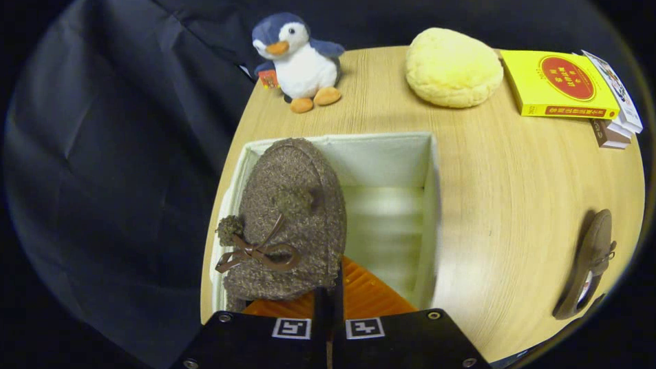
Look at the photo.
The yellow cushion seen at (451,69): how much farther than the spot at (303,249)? Approx. 12.8 cm
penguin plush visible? Yes
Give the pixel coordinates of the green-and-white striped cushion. Not in view
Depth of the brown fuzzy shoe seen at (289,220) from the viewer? Approx. 12.5 cm
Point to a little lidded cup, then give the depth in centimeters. No little lidded cup in view
